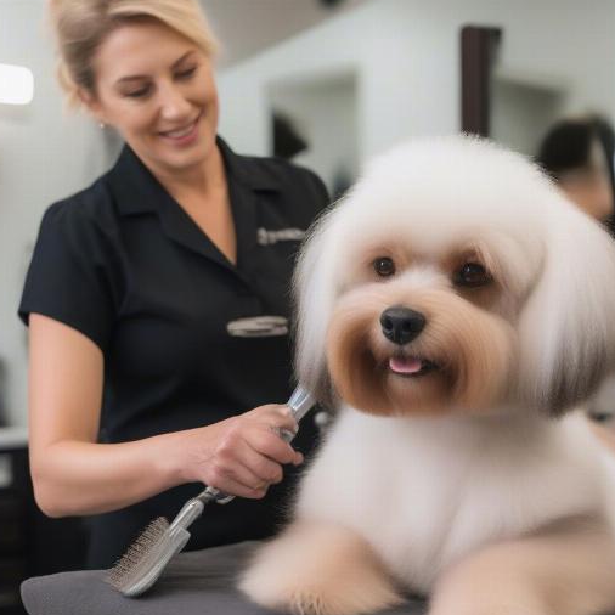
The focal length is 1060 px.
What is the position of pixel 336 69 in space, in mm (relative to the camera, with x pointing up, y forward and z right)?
(632, 2811, 76)

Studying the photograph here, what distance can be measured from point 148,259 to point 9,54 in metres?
1.98

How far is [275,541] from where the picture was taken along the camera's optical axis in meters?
1.10

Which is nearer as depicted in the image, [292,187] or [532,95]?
[292,187]

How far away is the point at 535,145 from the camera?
7.75 ft

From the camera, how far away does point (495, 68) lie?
2.44 m

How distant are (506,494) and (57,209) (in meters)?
0.75

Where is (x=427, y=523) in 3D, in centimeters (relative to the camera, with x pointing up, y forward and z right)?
(-20, 97, 11)

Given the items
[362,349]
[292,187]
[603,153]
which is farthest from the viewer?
[603,153]

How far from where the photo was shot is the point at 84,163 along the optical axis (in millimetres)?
3139

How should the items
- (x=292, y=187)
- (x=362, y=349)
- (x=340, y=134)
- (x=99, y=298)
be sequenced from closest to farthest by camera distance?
(x=362, y=349) → (x=99, y=298) → (x=292, y=187) → (x=340, y=134)

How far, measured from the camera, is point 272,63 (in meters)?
2.94

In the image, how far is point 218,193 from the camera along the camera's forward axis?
1.52m

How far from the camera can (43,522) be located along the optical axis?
300 centimetres

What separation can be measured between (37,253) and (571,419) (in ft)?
2.36

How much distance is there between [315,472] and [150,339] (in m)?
0.35

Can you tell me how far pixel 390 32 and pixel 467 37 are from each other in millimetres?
293

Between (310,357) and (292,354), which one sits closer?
(310,357)

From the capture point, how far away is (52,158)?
314 centimetres

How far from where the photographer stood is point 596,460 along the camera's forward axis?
104cm

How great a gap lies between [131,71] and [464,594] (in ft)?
2.90

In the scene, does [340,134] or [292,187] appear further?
[340,134]

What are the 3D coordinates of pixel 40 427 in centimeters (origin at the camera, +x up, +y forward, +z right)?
(-14, 127, -32)
